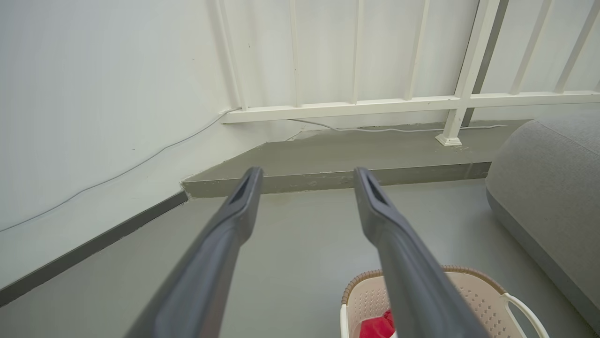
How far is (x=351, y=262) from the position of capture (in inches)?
22.13

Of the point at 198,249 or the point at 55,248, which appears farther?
the point at 55,248

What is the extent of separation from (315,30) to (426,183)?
678mm

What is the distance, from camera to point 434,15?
822 millimetres

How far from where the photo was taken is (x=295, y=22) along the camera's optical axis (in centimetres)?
63.0

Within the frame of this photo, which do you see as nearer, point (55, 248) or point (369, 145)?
point (55, 248)

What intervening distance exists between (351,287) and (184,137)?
614mm

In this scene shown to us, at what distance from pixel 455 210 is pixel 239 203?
0.775 m

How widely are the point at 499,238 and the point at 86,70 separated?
1.081 metres

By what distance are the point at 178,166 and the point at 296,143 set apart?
0.439 m

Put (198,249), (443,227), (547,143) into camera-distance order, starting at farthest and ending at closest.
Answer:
(443,227) > (547,143) > (198,249)

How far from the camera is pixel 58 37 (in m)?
0.429

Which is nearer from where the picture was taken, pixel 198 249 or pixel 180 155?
pixel 198 249

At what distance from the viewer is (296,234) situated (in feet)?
2.104

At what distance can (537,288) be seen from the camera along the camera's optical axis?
1.524ft

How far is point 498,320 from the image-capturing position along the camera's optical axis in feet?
1.110

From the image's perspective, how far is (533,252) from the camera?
0.479 m

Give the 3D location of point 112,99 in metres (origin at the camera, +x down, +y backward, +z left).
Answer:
(-0.149, -0.537, 0.450)

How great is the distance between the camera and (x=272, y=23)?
2.519 ft

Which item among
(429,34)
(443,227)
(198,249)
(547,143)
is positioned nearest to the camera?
(198,249)

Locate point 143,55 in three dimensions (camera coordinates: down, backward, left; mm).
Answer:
(-260, -550, 382)

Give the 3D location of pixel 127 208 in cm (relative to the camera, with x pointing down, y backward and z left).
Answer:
(13.9, -65.5, 50.1)

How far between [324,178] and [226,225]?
69.5 cm
